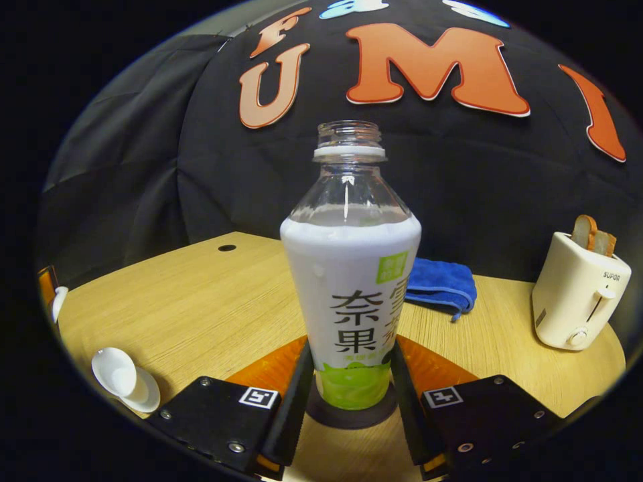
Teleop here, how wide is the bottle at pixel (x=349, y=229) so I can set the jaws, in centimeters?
4.8 cm
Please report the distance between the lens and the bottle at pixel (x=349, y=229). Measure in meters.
0.069 m
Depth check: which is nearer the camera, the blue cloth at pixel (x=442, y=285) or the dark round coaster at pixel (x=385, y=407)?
the dark round coaster
